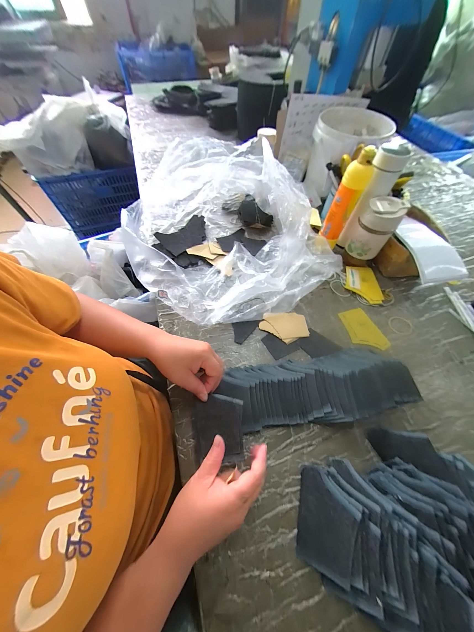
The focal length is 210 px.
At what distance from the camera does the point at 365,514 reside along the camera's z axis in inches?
10.54

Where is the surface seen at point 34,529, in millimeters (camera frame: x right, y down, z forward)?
(-149, 157, 152)

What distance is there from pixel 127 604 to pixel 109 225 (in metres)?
1.611

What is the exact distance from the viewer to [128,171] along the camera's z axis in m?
1.116

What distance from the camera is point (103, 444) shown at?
8.23 inches

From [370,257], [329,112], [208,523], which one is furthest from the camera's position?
[329,112]

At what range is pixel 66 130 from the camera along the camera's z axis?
93.0 cm

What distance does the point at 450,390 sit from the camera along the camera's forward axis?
0.390 m

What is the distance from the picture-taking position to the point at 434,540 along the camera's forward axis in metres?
0.248

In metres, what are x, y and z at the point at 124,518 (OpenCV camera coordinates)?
(-0.115, 0.209, 0.213)

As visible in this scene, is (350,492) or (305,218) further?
(305,218)

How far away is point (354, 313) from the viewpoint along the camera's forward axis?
0.478m

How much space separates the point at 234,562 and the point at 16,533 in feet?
0.834

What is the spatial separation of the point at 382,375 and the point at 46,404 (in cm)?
46.4

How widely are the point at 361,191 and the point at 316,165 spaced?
271mm

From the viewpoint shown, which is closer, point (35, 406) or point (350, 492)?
point (35, 406)

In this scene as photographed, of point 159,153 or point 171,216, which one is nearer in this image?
point 171,216

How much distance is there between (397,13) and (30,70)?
227.9 centimetres

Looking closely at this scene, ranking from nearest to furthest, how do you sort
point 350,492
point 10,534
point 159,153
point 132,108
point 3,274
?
point 10,534 → point 3,274 → point 350,492 → point 159,153 → point 132,108

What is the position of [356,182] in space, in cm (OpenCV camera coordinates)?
(25.6, -28.6, 44.3)

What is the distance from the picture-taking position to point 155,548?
8.55 inches

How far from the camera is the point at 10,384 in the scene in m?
0.169

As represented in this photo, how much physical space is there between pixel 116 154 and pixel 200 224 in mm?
872
